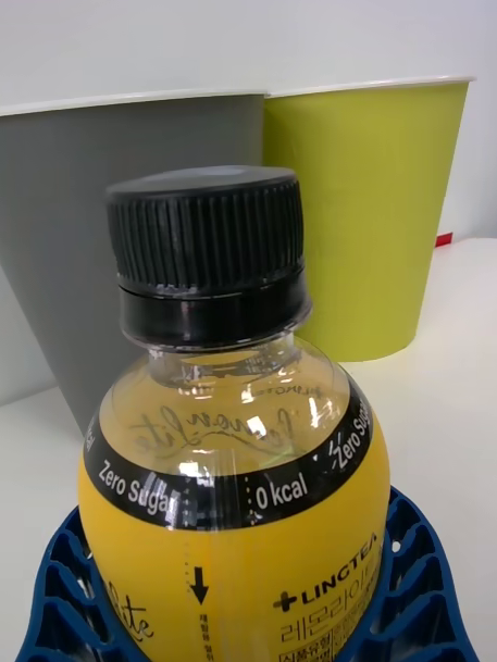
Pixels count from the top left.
What is the depth value of the light green bin at pixel (370, 211) in m? Return JSON. Answer: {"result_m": 0.330}
What's the depth to the gray bin at pixel (67, 238) in m? Return JSON. Answer: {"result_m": 0.220}
Who is nearer to the camera, pixel (449, 353) or the yellow bottle at pixel (234, 510)? Return JSON. Answer: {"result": "yellow bottle at pixel (234, 510)"}
does pixel (459, 161) exceed 0.32 metres in distance from the camera
Return JSON. Answer: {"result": true}
Looking at this photo, what's the depth of pixel (417, 52) in m? Return JSON. Answer: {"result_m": 0.521}
Camera-to-pixel (113, 177) range in m? Return JSON. Answer: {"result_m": 0.204}
